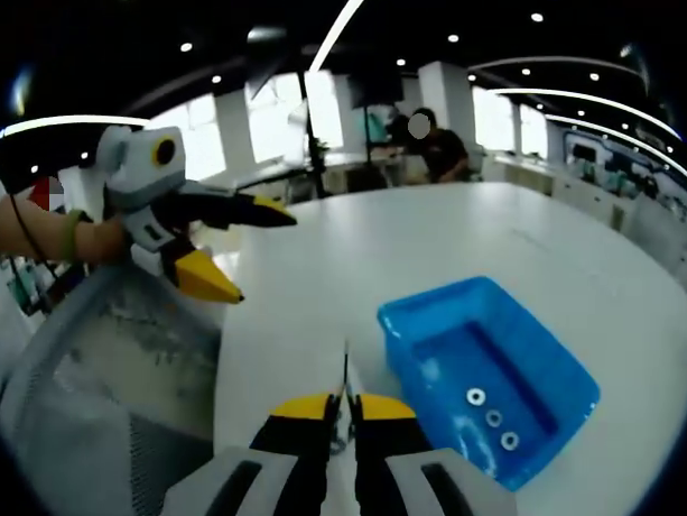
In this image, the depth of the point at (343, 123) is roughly 3.73 m.
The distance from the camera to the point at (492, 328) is 0.19 m.
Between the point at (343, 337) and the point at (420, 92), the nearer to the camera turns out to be the point at (343, 337).
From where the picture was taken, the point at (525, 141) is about 3.94 m away.
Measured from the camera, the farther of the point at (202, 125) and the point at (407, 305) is the point at (202, 125).
